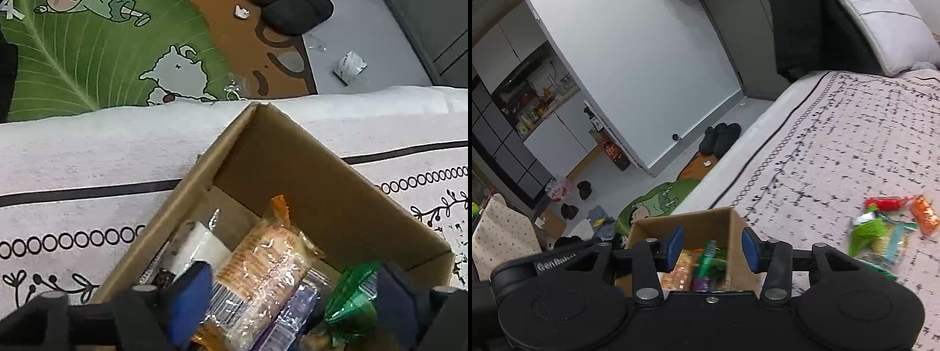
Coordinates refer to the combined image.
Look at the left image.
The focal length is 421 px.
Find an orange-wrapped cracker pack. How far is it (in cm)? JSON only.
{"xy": [259, 273], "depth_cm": 22.1}
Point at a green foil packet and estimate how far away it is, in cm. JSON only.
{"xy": [352, 294], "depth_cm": 22.8}
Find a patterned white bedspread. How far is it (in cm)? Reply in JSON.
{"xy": [17, 200], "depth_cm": 22.0}
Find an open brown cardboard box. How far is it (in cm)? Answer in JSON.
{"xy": [300, 188], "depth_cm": 25.5}
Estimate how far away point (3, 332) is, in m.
0.069
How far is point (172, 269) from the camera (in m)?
0.209
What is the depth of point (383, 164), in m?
0.377
